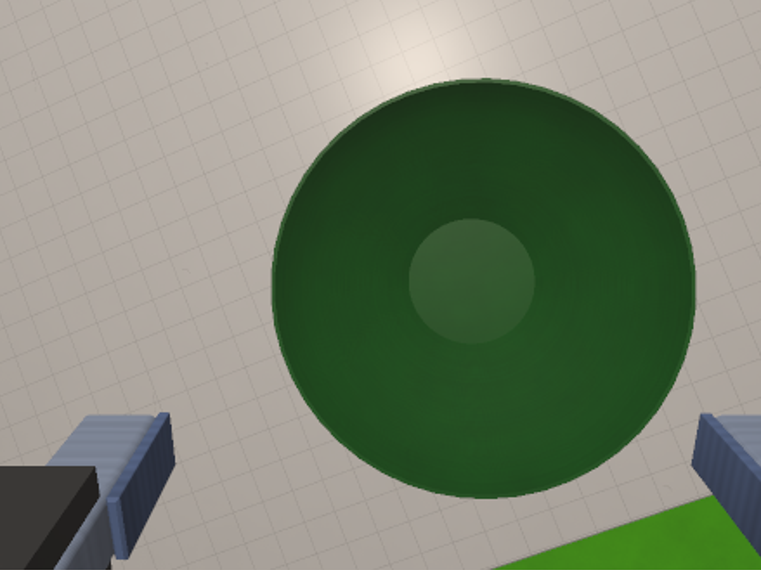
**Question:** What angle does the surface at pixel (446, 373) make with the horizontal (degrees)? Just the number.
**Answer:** 45

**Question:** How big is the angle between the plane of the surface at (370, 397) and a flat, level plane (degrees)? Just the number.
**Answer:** 53

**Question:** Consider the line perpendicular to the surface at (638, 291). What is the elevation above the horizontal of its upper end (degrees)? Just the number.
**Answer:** 36

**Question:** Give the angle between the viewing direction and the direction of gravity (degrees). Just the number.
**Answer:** 7

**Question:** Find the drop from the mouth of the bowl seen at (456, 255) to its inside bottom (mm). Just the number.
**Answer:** 99

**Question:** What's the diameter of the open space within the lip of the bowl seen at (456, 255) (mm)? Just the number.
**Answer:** 251

